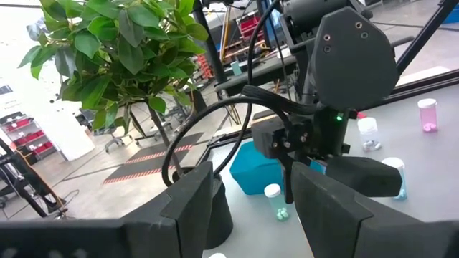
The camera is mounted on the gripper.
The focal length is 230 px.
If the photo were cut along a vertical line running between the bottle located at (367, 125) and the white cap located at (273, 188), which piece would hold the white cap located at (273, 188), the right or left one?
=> Left.
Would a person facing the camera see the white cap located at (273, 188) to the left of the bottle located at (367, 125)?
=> No.
